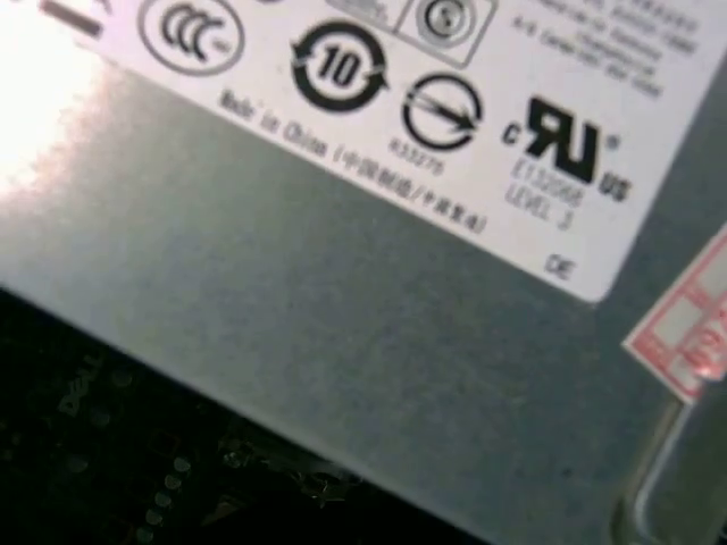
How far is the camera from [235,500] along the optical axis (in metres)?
0.170

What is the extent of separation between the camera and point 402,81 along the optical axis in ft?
0.109

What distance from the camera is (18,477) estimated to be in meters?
0.173

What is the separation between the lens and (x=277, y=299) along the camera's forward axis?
3.3 centimetres

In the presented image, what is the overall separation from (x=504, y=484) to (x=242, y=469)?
0.160m

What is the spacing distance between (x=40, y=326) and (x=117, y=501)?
0.074 m

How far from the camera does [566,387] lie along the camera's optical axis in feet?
0.108

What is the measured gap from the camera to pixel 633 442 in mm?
33

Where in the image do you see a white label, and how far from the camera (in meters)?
(454, 170), 0.033 meters

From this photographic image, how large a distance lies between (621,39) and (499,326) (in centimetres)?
2.4

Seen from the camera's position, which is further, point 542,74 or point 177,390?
point 177,390

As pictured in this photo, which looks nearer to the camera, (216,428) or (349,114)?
(349,114)

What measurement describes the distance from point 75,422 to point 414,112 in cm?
19.5

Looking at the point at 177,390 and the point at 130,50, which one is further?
the point at 177,390

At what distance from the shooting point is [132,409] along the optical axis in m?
0.174

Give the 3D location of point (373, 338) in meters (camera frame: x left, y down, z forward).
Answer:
(-0.001, 0.004, 0.033)

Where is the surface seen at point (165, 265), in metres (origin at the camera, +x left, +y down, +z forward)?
(0.015, -0.001, 0.033)

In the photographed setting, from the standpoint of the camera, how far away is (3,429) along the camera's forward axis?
0.537 ft
